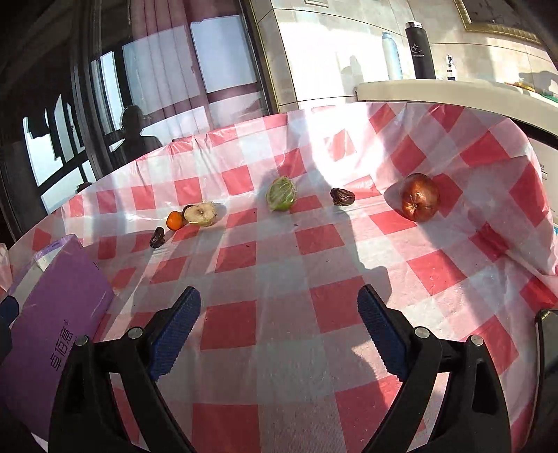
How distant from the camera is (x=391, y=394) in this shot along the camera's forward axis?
4.15 inches

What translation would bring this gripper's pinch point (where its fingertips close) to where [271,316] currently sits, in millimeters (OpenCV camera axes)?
(-10, 45, 66)

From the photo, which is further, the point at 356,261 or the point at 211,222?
the point at 211,222

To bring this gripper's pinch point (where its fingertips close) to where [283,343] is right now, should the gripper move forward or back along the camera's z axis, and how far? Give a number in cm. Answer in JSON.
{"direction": "forward", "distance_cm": 3.8}

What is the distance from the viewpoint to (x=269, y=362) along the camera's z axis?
0.505 ft

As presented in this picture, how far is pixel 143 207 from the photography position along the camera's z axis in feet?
1.326

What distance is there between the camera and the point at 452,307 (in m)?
0.144

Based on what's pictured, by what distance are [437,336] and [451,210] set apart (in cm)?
20.1

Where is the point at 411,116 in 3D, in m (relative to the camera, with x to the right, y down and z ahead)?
(0.220, -0.192, 0.272)

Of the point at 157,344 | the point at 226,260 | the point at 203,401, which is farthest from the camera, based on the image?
the point at 226,260

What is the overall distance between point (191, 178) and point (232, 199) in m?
0.095

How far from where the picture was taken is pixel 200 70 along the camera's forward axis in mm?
536

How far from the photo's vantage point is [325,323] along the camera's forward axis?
17.6 centimetres

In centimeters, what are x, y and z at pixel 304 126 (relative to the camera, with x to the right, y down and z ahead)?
(5.0, -21.0, 38.8)

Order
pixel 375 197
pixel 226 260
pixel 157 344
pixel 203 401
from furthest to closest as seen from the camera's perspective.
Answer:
pixel 375 197, pixel 226 260, pixel 203 401, pixel 157 344

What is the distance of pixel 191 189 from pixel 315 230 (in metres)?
0.272

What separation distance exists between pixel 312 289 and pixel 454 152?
26.4 centimetres

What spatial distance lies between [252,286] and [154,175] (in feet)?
1.078

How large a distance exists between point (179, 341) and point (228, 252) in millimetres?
222

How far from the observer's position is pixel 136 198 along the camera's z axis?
39.3cm

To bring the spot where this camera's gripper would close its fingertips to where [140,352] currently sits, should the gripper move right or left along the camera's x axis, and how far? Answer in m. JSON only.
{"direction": "left", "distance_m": 0.052}

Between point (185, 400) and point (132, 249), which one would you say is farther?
point (132, 249)

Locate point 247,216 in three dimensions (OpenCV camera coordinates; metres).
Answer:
(-0.058, -0.028, 0.383)

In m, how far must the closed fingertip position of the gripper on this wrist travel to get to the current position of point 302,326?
0.071

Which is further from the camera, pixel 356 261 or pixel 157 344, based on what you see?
pixel 356 261

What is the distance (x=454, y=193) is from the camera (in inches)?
8.89

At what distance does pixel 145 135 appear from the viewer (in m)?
0.564
